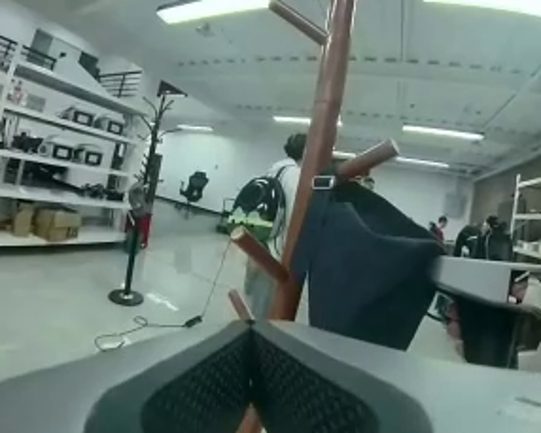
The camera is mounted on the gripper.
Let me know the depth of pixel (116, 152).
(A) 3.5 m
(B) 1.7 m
(A)
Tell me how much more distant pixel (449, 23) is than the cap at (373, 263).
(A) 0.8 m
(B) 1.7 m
(B)
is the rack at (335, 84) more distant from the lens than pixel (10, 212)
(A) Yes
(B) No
(B)
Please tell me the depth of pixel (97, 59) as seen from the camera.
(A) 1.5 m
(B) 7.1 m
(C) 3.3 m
(B)
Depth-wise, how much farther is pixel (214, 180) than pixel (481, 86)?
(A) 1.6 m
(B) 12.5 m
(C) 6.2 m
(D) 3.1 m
(D)
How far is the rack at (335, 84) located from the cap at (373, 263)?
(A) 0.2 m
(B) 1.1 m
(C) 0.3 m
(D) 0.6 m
(A)
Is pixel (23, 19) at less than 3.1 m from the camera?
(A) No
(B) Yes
(A)
